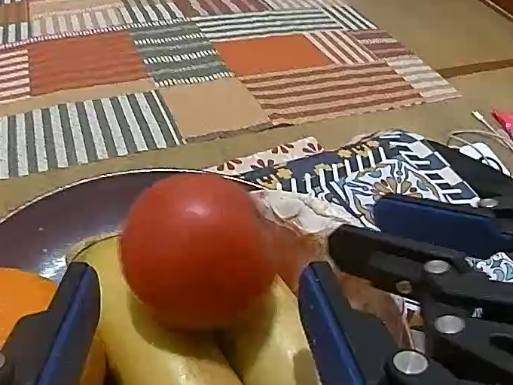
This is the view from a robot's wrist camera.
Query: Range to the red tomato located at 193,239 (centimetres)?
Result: Looks like 12.7 centimetres.
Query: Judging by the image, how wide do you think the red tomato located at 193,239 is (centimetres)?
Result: Probably around 4.4 centimetres.
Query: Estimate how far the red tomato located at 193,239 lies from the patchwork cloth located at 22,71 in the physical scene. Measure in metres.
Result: About 0.649 metres, straight-line.
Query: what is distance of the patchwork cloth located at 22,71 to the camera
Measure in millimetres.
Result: It's about 689 millimetres away.
